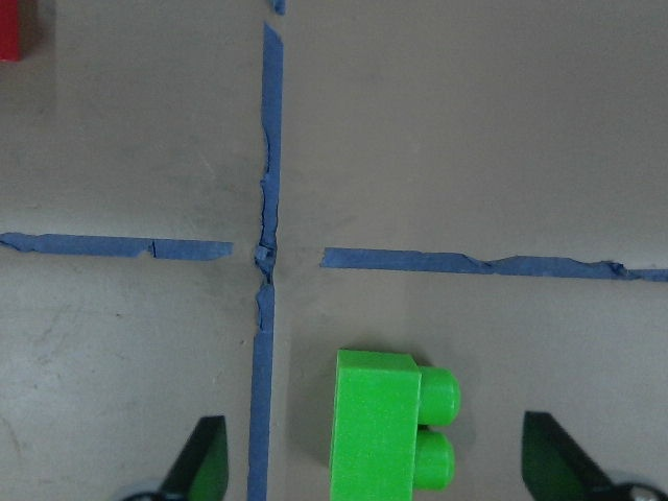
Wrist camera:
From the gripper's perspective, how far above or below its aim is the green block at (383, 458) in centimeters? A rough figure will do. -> Down by 4 cm
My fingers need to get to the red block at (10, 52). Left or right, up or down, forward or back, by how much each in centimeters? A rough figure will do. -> Left by 17 cm / up by 14 cm / forward by 9 cm
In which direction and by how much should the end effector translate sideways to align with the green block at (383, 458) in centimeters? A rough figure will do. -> Right by 1 cm
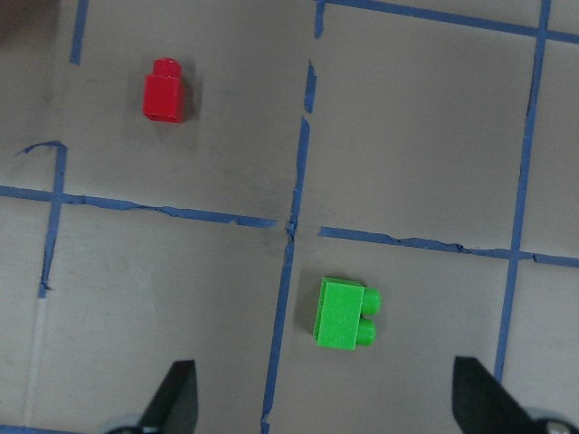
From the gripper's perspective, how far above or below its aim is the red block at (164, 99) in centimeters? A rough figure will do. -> Up by 14 cm
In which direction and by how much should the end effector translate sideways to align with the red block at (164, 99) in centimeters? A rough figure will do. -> Left by 13 cm
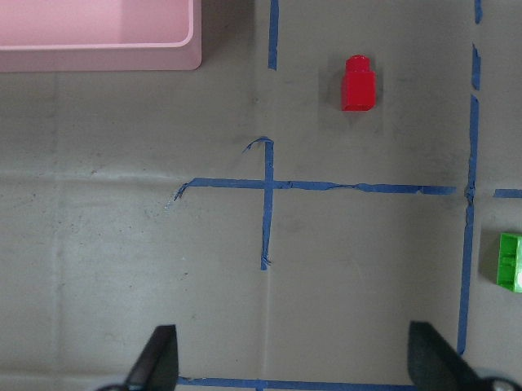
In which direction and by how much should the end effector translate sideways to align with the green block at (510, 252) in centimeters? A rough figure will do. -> Right by 28 cm
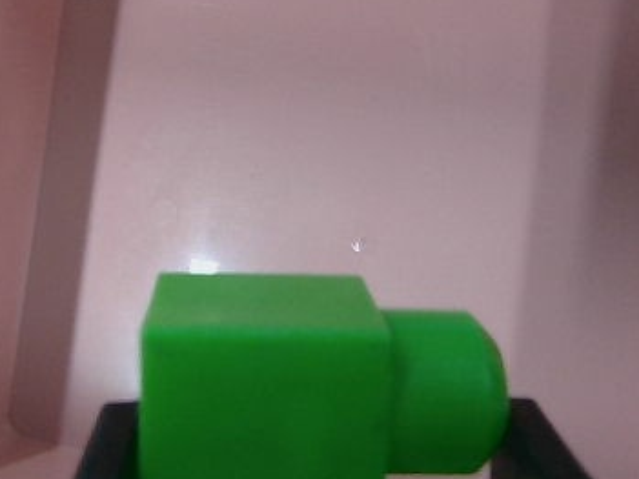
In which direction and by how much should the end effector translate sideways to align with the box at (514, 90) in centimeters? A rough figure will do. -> Right by 9 cm
